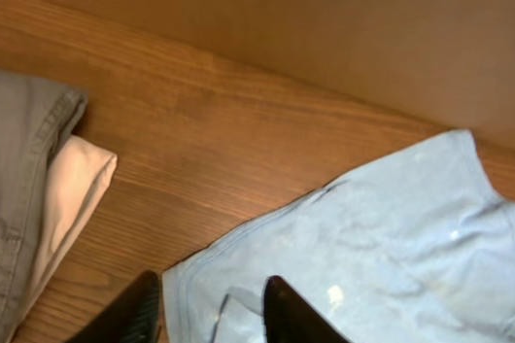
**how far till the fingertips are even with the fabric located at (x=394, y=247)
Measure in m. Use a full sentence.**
The fingertips would draw even with the fabric located at (x=394, y=247) after a forward move of 0.18 m.

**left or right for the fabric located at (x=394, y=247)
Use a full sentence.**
To bring the tool in line with the fabric located at (x=394, y=247), nudge it right.

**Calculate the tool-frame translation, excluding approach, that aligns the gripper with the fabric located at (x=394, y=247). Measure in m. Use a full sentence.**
The alignment correction needed for the fabric located at (x=394, y=247) in gripper coordinates is 0.18 m to the right and 0.13 m down.

